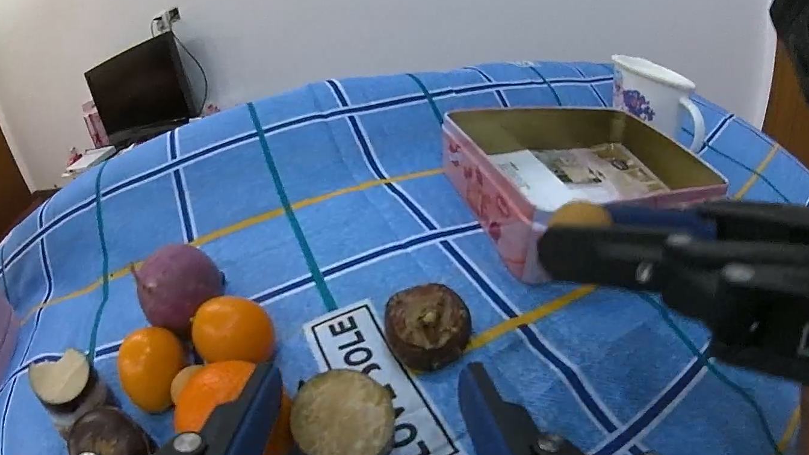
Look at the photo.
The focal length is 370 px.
Of the purple fruit at <176, 281> or the dark round fruit at <428, 327>, which would a right-moving sweep hit last? Return JSON. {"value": "the dark round fruit"}
To drag the white flowered mug toward the centre of the photo, which way should it be pulled, right or left? Return JSON. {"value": "left"}
Suppose a lens blur is added that grows stronger with distance from the camera. Which of the white flowered mug or the purple fruit at <176, 281> would be less blurred? Return JSON. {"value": "the purple fruit"}
Pulled directly away from the camera, would the purple fruit at <176, 281> lead the way ahead of the white flowered mug? Return JSON. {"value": "no"}
Which side of the white flowered mug would you tap to send it away from the middle of the picture, right or left? Return JSON. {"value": "left"}
Were this image turned on its side counterclockwise, would the dark round fruit at <428, 327> be shown below or above the purple fruit at <176, 281>? Return JSON. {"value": "above"}
